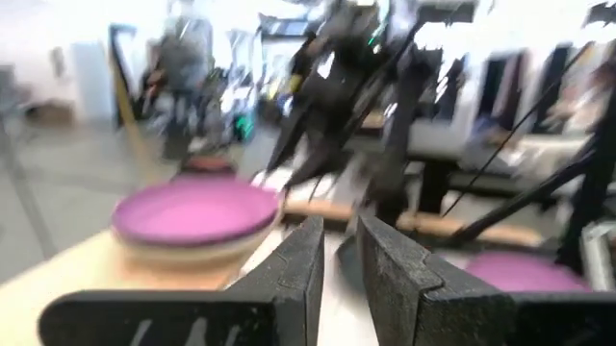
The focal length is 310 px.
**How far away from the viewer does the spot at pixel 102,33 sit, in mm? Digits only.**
4967

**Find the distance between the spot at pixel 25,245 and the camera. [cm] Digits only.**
210.7

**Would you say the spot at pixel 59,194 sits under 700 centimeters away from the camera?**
yes

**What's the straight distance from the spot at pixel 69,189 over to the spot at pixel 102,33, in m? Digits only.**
3.304

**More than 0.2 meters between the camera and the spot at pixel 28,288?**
yes

